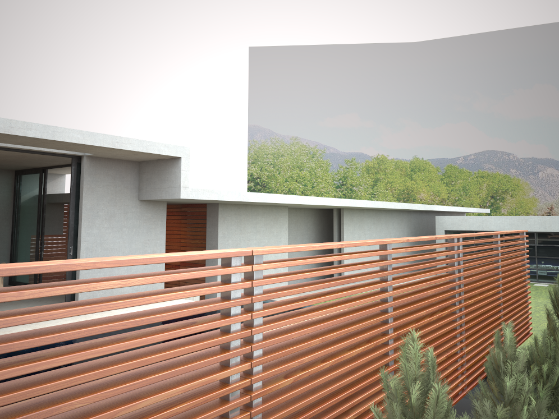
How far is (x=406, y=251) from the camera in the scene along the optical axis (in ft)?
14.5

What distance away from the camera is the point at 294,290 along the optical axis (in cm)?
307

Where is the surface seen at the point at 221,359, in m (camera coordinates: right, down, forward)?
(-0.29, 0.75, 2.56)

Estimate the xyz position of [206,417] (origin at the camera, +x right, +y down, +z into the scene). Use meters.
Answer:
(-0.35, 1.00, 2.48)

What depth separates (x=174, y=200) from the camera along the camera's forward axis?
39.9ft

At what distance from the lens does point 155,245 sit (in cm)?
1228

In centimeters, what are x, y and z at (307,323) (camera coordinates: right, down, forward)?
(18, 75, 332)

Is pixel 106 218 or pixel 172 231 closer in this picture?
pixel 106 218

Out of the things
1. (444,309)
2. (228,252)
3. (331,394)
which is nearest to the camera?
(228,252)

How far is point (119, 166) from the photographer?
37.5 feet

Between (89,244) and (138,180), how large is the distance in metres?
1.92

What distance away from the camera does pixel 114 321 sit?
2098 mm

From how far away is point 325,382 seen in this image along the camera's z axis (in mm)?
3490

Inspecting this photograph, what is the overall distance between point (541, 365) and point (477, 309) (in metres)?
1.02

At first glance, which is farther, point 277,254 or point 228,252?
point 277,254

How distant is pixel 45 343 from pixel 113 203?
9957 mm

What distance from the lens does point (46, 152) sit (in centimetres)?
1026

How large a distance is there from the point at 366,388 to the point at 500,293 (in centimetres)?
399

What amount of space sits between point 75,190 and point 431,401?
977 centimetres

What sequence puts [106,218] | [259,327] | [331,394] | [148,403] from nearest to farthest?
[148,403] → [259,327] → [331,394] → [106,218]

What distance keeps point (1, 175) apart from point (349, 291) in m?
13.4

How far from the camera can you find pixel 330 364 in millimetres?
3387
